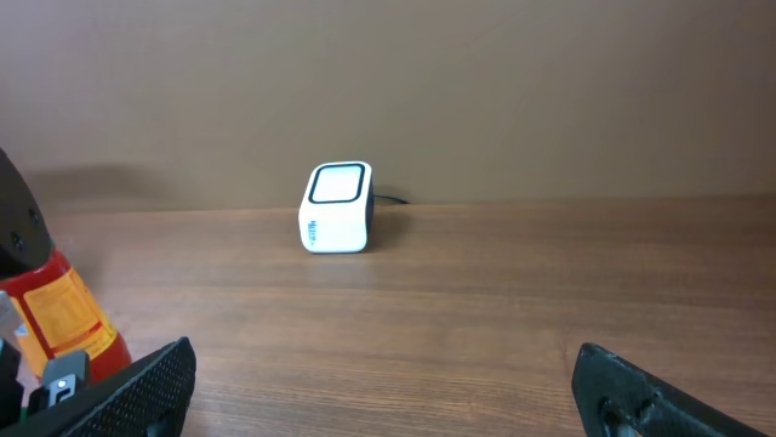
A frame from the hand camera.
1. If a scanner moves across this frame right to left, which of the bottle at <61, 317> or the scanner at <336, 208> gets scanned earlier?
the scanner
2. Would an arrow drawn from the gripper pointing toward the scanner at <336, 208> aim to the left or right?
left
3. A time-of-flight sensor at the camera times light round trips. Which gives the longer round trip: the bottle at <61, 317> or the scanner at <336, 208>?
the scanner
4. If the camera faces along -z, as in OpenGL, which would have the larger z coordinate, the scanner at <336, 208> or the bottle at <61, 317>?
the bottle
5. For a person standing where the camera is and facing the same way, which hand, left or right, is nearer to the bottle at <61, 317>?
left
